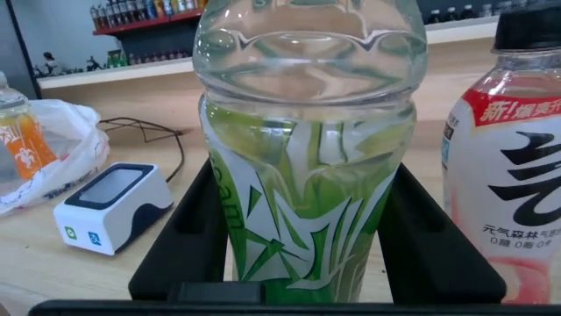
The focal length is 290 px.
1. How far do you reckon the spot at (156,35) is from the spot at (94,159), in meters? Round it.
1.91 meters
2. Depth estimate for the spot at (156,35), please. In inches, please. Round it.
84 inches
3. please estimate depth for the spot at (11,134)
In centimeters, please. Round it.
53 centimeters
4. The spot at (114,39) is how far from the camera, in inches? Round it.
92 inches
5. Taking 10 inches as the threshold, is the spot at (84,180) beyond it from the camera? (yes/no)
yes
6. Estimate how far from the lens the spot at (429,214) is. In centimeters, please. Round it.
9 centimeters
